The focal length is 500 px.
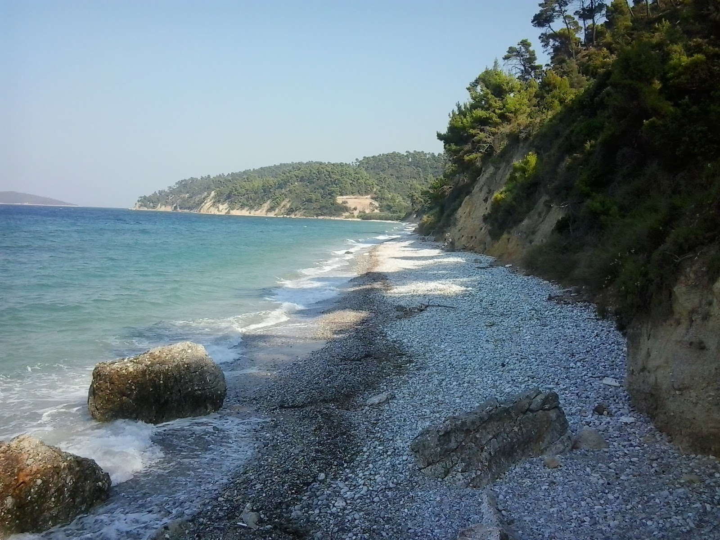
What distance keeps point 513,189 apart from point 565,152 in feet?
18.6

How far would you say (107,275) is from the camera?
27.5 m

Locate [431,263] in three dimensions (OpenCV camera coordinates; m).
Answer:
(4.30, -0.39, 30.38)

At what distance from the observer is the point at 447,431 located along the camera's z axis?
711 cm

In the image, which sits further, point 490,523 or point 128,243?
point 128,243

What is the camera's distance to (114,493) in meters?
7.16

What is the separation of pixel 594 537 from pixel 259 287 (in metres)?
23.1

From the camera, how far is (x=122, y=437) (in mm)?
8781

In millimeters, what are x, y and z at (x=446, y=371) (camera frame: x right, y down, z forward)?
(1872, 2204, 10945)

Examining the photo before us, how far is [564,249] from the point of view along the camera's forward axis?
1900 cm

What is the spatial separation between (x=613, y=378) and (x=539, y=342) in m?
2.93

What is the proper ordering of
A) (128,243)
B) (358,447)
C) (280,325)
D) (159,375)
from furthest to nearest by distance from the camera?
(128,243) > (280,325) > (159,375) > (358,447)

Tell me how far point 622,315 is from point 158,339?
13000mm

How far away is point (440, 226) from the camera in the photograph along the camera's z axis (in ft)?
175

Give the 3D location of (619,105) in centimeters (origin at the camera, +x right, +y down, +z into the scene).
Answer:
(836, -530, 1623)

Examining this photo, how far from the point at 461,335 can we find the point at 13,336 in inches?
519

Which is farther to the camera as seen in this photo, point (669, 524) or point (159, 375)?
point (159, 375)

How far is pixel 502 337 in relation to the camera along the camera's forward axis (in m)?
12.6

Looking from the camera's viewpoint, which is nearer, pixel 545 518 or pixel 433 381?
pixel 545 518

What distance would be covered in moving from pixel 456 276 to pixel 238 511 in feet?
60.1

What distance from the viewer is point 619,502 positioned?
5.65 metres

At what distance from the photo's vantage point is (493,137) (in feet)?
131

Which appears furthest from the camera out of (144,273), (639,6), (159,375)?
(639,6)
